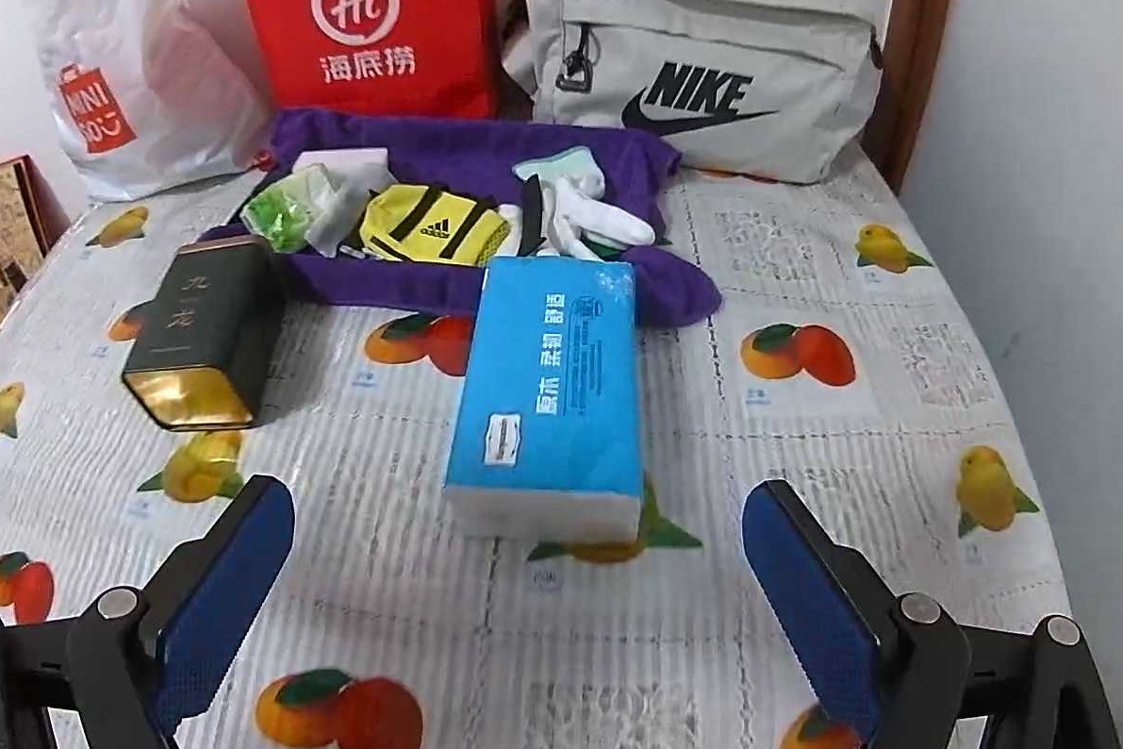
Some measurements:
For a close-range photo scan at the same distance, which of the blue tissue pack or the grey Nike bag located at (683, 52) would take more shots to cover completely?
the grey Nike bag
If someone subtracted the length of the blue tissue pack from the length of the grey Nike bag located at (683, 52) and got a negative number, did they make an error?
yes
